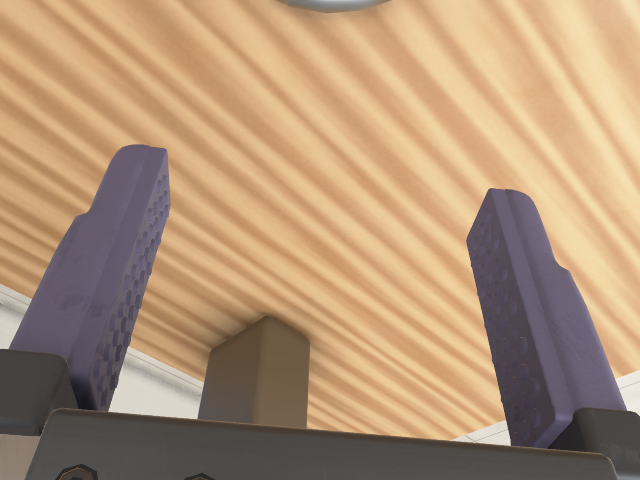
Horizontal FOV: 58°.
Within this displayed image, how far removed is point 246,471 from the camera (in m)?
0.065

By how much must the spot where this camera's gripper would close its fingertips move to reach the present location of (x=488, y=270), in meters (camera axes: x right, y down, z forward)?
(0.034, 0.016, -0.008)

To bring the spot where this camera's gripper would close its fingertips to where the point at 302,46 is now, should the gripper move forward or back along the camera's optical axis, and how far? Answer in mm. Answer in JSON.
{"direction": "forward", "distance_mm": 104}

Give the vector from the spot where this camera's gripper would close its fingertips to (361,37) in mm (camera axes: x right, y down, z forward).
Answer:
(15, -71, 101)

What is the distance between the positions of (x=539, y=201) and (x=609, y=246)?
0.055m

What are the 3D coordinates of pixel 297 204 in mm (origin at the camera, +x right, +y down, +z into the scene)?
(-11, -18, 295)

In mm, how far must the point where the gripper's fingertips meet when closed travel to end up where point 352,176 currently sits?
153

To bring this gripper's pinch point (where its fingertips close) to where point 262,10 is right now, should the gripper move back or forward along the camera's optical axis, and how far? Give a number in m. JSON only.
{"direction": "forward", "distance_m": 0.094}

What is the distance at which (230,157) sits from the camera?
0.275 m

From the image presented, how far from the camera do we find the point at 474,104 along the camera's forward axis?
9.90 inches

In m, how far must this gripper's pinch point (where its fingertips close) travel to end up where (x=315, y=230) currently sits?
0.178

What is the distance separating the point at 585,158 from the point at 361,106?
0.109 metres

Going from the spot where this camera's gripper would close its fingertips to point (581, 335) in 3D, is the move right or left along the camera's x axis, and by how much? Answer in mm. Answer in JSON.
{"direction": "right", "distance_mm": 43}

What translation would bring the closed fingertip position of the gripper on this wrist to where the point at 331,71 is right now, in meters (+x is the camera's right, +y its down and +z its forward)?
(0.003, -0.060, 0.112)

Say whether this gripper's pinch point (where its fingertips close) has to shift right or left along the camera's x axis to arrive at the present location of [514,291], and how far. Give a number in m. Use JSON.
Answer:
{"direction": "right", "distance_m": 0.035}

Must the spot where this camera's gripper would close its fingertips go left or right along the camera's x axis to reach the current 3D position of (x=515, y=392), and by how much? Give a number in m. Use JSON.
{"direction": "right", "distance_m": 0.033}

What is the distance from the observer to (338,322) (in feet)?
1.197

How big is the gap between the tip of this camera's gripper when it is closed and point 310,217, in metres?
0.171

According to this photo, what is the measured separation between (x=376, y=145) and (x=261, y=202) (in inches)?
2.62

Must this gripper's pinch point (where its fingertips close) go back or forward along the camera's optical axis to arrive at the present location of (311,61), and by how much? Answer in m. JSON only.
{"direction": "forward", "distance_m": 0.109}
